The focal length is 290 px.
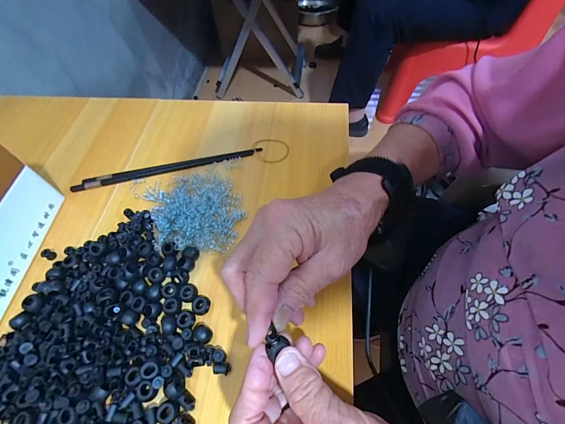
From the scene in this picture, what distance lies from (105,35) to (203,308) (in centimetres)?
81.1

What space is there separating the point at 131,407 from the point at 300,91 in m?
1.206

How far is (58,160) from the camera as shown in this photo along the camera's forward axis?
41.0 centimetres

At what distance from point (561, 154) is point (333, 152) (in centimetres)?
22.5

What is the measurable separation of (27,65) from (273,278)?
2.237 feet

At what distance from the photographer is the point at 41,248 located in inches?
13.00

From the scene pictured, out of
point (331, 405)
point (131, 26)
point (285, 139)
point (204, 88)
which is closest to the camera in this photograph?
point (331, 405)

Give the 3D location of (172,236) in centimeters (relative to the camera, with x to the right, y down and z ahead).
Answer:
(-12.2, 2.7, 31.9)

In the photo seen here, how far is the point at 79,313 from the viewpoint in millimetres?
276

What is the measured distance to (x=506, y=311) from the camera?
0.218m

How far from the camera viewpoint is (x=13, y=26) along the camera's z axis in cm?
52.3

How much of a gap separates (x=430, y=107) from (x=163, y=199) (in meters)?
0.309

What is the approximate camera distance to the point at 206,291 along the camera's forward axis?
0.298m

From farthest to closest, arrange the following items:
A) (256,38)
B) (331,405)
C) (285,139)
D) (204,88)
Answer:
(204,88)
(256,38)
(285,139)
(331,405)

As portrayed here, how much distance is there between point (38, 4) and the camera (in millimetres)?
567

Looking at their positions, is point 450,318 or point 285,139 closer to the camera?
point 450,318

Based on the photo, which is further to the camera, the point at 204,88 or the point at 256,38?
the point at 204,88

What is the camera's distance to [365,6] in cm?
73.2

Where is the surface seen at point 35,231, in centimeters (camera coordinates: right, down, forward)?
(-28.3, 2.2, 33.0)

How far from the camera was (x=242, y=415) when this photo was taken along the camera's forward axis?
0.592ft

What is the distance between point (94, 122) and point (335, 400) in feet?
1.652

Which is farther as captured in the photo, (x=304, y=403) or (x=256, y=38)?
(x=256, y=38)

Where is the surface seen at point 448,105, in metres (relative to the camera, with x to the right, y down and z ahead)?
(0.159, -0.102, 0.276)
